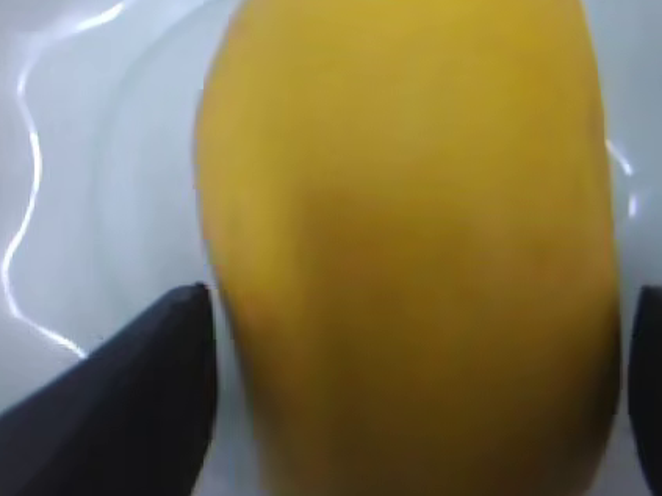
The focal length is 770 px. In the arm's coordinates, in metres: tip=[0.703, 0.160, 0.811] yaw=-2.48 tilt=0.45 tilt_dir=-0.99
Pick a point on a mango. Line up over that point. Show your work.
Mango: pixel (404, 179)
Where the gripper would land: (421, 363)
Offset right in the picture: about -0.005 m
Offset up in the picture: about 0.028 m
Picture right, in the arm's axes = (cos(yaw), sin(yaw)) = (cos(-2.48), sin(-2.48)) = (-0.789, -0.614)
Picture up, in the arm's axes = (-sin(yaw), cos(yaw)) = (0.614, -0.789)
Move = offset right * picture right + offset up * picture up = -0.005 * (-0.789, -0.614) + 0.028 * (0.614, -0.789) = (0.021, -0.019) m
New position = tip + move = (0.703, 0.160) + (0.021, -0.019) = (0.724, 0.141) m
Distance to move = sqrt(0.021^2 + (-0.019)^2) = 0.028 m
Lined up before moving (within 0.02 m)? 0.028 >= 0.02, so no
